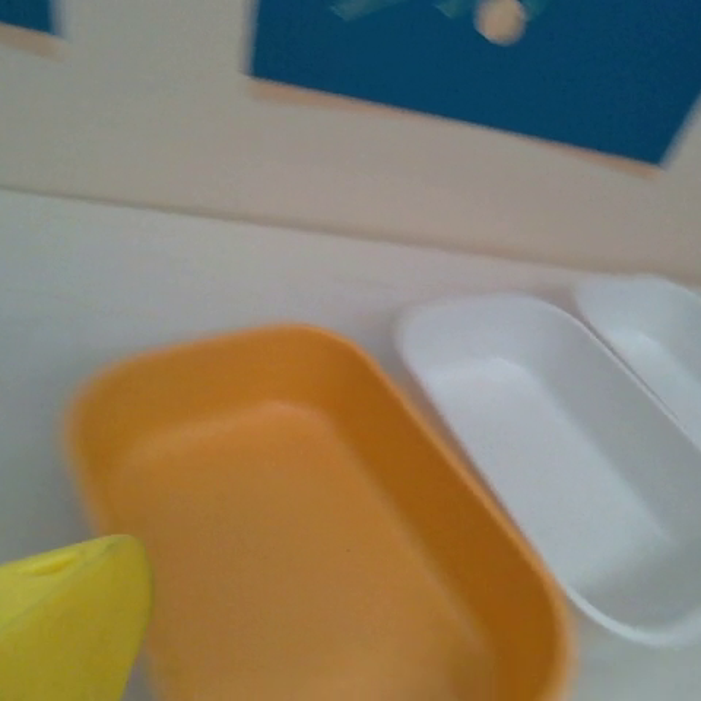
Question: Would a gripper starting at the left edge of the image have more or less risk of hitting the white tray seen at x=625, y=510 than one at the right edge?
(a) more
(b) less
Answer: b

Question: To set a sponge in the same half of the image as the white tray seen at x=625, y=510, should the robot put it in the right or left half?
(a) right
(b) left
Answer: a

